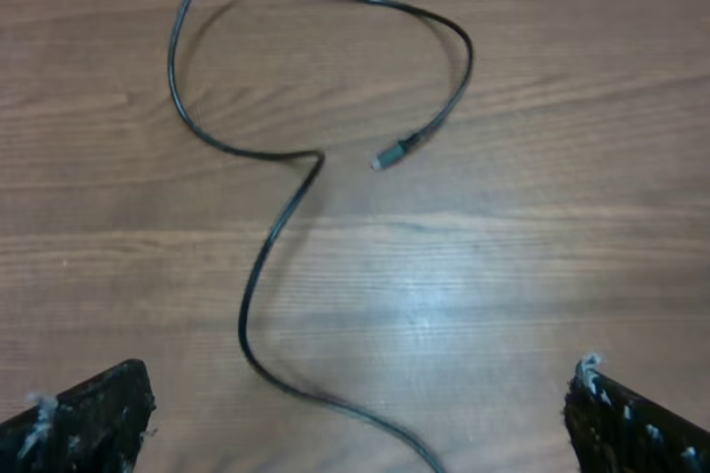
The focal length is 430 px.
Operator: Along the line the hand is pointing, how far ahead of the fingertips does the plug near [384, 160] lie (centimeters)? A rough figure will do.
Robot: 26cm
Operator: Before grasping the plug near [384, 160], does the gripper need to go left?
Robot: no
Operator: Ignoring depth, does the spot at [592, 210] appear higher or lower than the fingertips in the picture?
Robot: higher
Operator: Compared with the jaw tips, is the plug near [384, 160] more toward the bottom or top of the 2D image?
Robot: top
